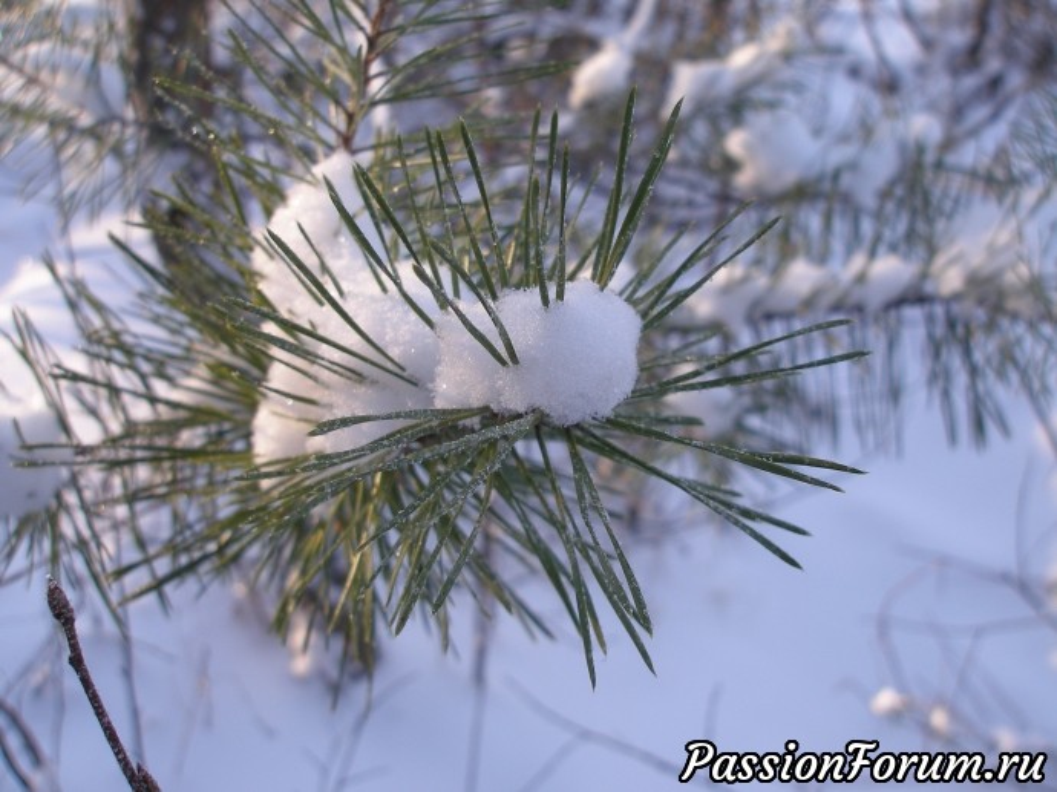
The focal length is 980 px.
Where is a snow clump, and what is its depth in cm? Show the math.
Pixel: (418, 351)
Endpoints: (265, 324), (636, 369)
Apparent span = √((636 - 265)² + (369 - 324)²) = 374 px
Real span ≈ 6.0 cm
Depth = focal length · real span / apparent span = 980 · 6.0 / 374 = 15.7 cm
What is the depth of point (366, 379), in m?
0.160
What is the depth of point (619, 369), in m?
0.147
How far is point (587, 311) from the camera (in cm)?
14.6
